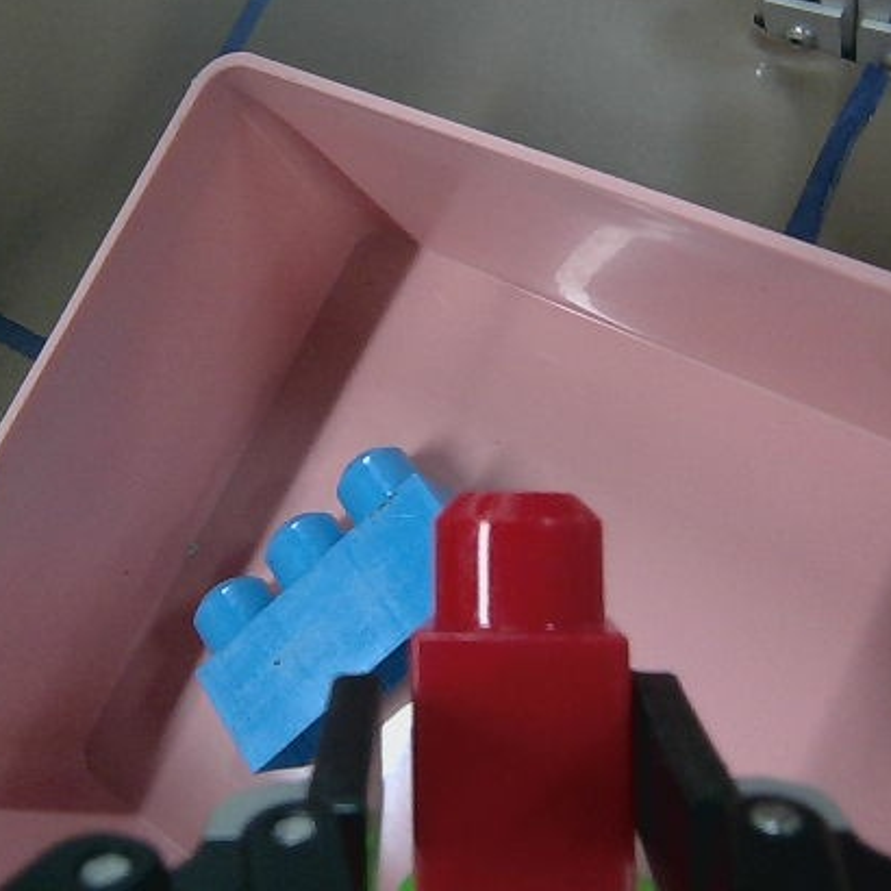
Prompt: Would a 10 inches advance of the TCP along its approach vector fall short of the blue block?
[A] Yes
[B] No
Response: B

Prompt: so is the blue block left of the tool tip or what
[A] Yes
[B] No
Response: A

